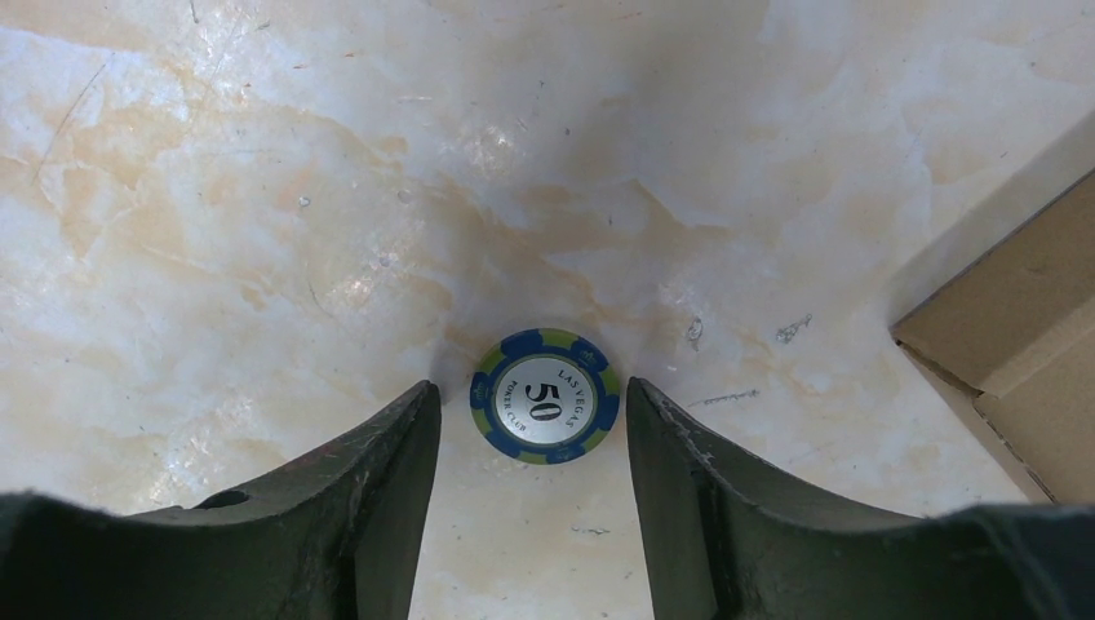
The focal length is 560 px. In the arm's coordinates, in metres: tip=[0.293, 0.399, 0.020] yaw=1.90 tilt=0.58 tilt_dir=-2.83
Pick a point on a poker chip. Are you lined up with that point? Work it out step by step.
Poker chip: at (545, 384)
Spot straight below the gripper: (533, 390)
Error right in the image ≈ 0.003 m
Error up in the image ≈ 0.002 m
Image right, in the arm's axes = (cos(yaw), sin(yaw)) = (cos(1.90), sin(1.90)) = (-0.323, 0.946)
Image up, in the arm's axes = (-sin(yaw), cos(yaw)) = (-0.946, -0.323)
Move = error right × image right + error up × image up = 0.003 × (-0.323, 0.946) + 0.002 × (-0.946, -0.323) = (-0.003, 0.002) m
Target = tip + move = (0.293, 0.399) + (-0.003, 0.002) = (0.290, 0.401) m
Distance to move = √((-0.003)² + 0.002²) = 0.004 m
Lined up (within 0.02 m)? 0.004 < 0.02, so yes
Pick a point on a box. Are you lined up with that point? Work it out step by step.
Box: at (1001, 330)
Spot straight below the gripper: (533, 390)
Error right in the image ≈ 0.101 m
Error up in the image ≈ 0.025 m
Image right, in the arm's axes = (cos(yaw), sin(yaw)) = (cos(1.90), sin(1.90)) = (-0.323, 0.946)
Image up, in the arm's axes = (-sin(yaw), cos(yaw)) = (-0.946, -0.323)
Move = error right × image right + error up × image up = 0.101 × (-0.323, 0.946) + 0.025 × (-0.946, -0.323) = (-0.056, 0.087) m
Target = tip + move = (0.293, 0.399) + (-0.056, 0.087) = (0.237, 0.486) m
Distance to move = √((-0.056)² + 0.087²) = 0.103 m
Lined up (within 0.02 m)? 0.103 ≥ 0.02, so no
